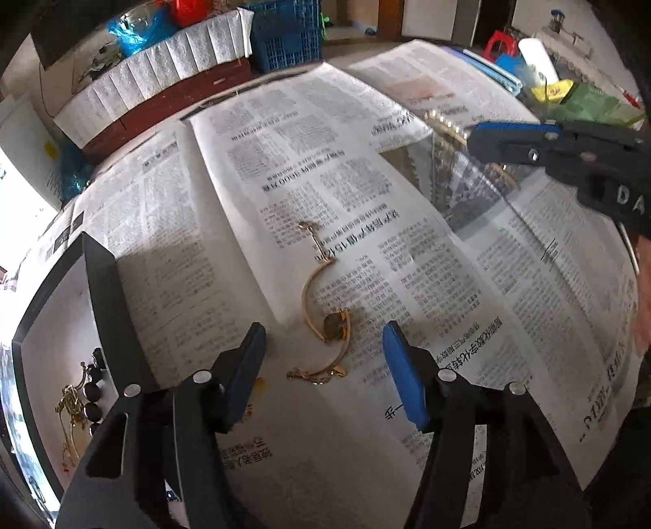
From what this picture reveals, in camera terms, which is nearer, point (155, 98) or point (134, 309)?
point (134, 309)

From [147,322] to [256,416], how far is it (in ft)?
0.300

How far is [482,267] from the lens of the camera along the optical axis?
135 millimetres

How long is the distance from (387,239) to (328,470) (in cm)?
13.3

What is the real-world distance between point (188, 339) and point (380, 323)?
0.108 m

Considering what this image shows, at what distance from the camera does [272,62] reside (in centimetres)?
111.7

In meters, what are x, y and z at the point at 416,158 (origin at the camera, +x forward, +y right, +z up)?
(0.176, 0.075, 0.087)

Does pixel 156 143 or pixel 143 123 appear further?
pixel 143 123

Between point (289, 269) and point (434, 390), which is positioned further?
point (289, 269)

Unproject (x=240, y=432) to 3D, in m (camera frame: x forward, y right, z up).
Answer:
(0.104, -0.042, -0.085)

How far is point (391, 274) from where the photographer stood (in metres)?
0.137

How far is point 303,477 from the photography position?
0.093m

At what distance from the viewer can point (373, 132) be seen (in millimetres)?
191

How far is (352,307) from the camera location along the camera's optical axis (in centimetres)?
13.0

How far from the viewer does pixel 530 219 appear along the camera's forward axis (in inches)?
5.80

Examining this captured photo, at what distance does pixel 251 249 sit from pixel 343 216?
0.060 metres

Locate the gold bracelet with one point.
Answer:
(333, 327)

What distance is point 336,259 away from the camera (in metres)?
0.142
